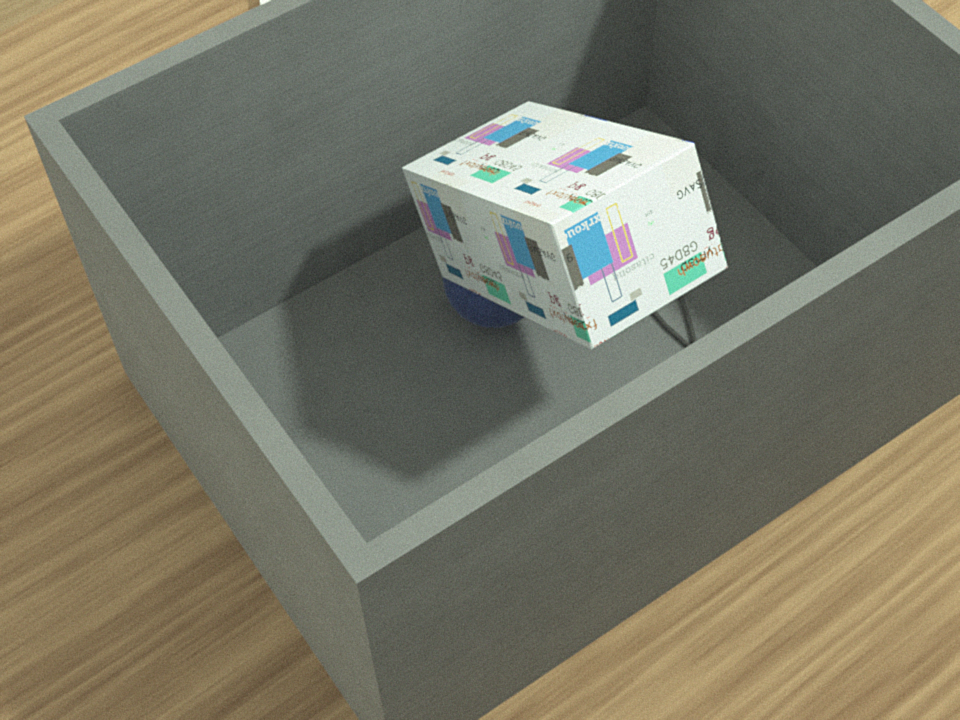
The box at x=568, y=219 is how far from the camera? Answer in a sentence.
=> Relative to the camera, the box at x=568, y=219 sits at a depth of 27.0 inches.
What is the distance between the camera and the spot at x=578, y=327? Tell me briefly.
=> The depth at the spot at x=578, y=327 is 28.1 inches.
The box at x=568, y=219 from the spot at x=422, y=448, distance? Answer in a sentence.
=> The actual distance between the box at x=568, y=219 and the spot at x=422, y=448 is close to 8.4 inches.
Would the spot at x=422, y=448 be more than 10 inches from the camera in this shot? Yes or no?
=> yes
